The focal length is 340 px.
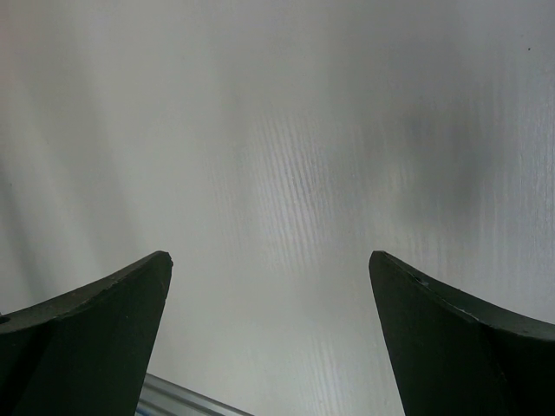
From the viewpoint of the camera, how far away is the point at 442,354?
0.083 m

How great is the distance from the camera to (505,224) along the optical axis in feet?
0.525

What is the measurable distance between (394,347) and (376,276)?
0.099 ft

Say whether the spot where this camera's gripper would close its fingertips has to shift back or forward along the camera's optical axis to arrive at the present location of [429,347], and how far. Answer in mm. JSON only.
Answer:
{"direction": "back", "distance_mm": 59}

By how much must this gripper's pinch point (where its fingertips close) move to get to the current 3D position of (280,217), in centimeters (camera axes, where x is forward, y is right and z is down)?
(7.8, 0.6, -1.6)

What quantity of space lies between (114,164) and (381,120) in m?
0.240

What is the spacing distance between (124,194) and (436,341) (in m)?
0.294

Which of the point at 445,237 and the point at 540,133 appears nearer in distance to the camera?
the point at 540,133

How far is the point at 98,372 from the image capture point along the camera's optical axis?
0.299 feet

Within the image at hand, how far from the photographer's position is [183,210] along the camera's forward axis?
275mm

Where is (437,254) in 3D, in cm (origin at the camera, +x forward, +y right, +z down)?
(18.0, 8.5, 2.3)

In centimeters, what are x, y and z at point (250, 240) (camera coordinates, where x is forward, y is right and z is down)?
(24.7, -2.0, 2.1)

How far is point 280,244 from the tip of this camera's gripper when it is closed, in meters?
0.085

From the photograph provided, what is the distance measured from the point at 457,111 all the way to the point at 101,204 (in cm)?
31.9

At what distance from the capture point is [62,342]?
77 mm

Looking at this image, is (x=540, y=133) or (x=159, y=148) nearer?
(x=540, y=133)

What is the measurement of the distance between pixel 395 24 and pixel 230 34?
100mm

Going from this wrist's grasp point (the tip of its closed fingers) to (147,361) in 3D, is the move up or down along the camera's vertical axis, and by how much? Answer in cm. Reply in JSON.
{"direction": "down", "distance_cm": 3.6}

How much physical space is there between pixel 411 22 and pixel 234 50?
104 mm

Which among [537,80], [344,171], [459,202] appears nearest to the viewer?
[537,80]

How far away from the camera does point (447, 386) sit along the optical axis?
0.266 feet

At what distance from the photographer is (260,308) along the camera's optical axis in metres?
0.261

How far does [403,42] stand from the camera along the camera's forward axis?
161mm

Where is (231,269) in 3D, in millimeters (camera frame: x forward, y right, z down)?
(266, -35, 46)

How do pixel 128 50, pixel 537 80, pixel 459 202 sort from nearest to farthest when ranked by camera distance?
pixel 537 80 → pixel 459 202 → pixel 128 50

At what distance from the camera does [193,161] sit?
0.833 feet

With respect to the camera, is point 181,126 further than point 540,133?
Yes
